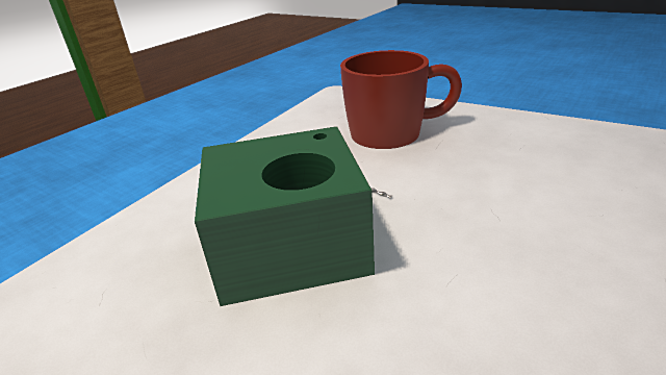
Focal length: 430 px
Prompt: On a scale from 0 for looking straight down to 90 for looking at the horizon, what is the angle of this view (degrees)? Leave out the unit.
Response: 58

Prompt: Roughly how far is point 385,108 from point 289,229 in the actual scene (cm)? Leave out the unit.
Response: 16.8

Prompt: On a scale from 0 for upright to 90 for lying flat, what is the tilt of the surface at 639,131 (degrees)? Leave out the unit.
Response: 89

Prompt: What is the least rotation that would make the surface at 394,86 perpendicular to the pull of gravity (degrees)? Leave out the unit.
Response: 89

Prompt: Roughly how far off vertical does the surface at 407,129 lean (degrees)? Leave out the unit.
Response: 8

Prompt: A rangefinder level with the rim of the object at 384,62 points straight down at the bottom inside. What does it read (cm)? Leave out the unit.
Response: 6.0

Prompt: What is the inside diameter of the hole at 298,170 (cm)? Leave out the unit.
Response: 4.0

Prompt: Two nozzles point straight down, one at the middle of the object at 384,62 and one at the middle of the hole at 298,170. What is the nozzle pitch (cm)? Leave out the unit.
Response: 17.1

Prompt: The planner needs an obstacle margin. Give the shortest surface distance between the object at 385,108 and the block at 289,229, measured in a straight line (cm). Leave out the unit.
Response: 7.5

